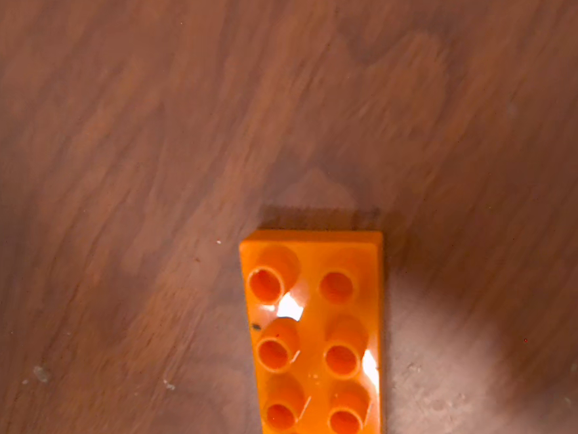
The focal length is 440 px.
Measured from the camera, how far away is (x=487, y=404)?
10.0 cm

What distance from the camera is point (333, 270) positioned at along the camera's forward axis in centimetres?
9.4

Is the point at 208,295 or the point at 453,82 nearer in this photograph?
the point at 453,82

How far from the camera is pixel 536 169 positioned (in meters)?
0.086

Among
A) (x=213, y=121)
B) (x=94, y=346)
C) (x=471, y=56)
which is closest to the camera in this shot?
(x=471, y=56)

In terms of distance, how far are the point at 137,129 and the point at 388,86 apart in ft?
0.199

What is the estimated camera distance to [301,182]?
0.105 m

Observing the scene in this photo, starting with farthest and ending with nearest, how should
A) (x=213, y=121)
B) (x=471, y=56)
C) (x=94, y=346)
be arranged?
(x=94, y=346)
(x=213, y=121)
(x=471, y=56)

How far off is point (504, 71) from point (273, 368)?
0.077 meters

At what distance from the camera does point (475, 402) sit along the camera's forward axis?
0.100 m

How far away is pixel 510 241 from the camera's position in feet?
0.296

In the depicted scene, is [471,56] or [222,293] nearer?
[471,56]

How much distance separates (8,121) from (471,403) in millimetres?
135

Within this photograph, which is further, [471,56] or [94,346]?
[94,346]

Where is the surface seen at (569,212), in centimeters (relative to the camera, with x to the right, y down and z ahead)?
(5.9, -0.1, 8.5)

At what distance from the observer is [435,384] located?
0.103 meters

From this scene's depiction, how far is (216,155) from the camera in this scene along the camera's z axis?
11.1 cm

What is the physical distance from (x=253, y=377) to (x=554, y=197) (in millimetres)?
87

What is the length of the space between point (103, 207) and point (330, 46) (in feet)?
0.231

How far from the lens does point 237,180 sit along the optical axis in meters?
0.110

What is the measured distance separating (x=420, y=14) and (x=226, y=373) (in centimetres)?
9.6

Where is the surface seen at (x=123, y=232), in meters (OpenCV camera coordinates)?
(-0.042, 0.005, 0.125)

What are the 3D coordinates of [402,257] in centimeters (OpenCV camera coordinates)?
(2.7, 0.9, 9.9)
